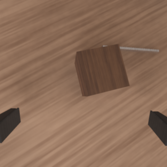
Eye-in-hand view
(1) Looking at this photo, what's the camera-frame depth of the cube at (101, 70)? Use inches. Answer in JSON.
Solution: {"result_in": 4.1}
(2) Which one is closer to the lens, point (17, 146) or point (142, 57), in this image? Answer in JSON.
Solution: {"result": "point (17, 146)"}
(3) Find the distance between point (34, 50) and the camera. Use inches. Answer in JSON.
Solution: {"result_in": 5.4}
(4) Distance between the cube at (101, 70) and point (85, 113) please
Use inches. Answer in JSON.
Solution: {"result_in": 2.2}
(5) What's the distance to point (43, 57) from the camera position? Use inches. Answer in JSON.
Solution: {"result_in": 5.4}
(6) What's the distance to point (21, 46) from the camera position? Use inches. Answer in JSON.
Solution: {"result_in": 5.3}
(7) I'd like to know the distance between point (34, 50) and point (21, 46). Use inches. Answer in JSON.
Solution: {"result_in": 0.5}
